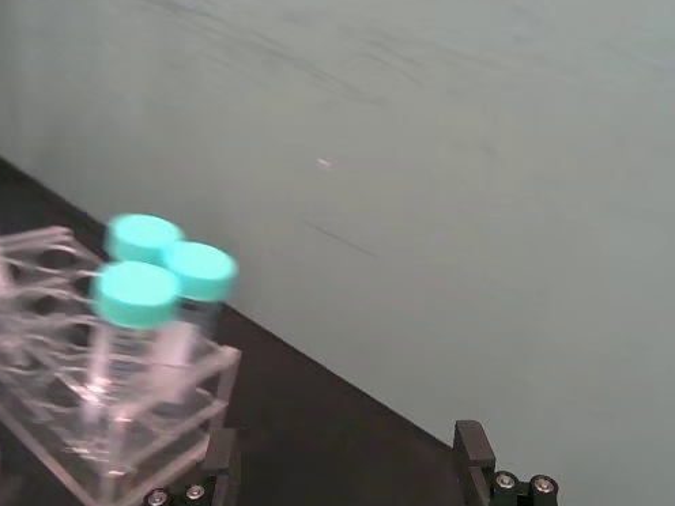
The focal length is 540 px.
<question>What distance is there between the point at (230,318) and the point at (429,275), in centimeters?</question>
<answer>Roughly 29.5 centimeters.</answer>
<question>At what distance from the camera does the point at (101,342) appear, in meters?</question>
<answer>Roughly 0.235 meters.</answer>
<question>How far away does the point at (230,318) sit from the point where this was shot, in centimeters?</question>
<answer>Roughly 43.4 centimeters.</answer>
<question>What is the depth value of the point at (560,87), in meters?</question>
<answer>Roughly 0.524 meters.</answer>
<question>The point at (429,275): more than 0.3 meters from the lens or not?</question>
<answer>Yes.</answer>
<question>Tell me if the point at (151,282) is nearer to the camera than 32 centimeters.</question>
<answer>Yes.</answer>
